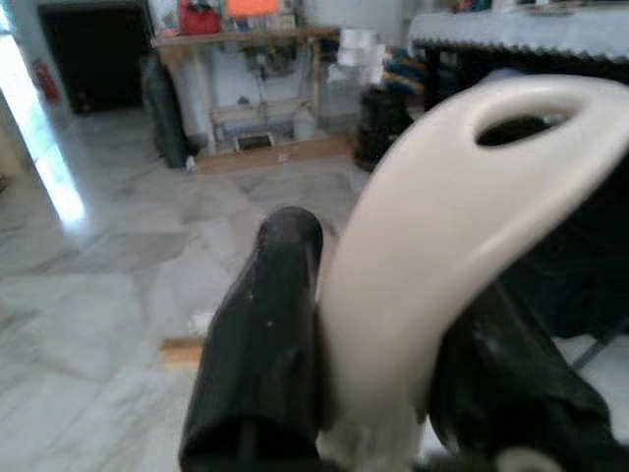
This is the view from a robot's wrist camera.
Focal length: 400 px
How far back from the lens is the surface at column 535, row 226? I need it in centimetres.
6.6
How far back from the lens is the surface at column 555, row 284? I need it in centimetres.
90.7
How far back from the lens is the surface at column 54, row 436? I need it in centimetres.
88.1
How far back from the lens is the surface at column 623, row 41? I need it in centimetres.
108.9
